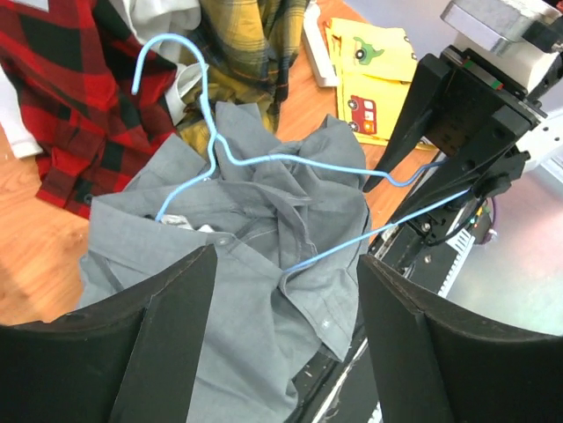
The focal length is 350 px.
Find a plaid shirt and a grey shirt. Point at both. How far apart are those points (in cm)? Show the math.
Plaid shirt: pixel (69, 56), depth ≈ 26.5 cm
Grey shirt: pixel (274, 213), depth ≈ 38.2 cm
Difference in the image plane ≈ 19.9 cm
Depth difference = 38.2 - 26.5 = 11.7 cm
Distance = √(difference in the image plane² + depth difference²) = √(19.9² + 11.7²) = 23.1 cm
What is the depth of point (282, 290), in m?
0.301
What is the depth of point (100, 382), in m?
0.061
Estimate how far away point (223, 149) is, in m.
0.427
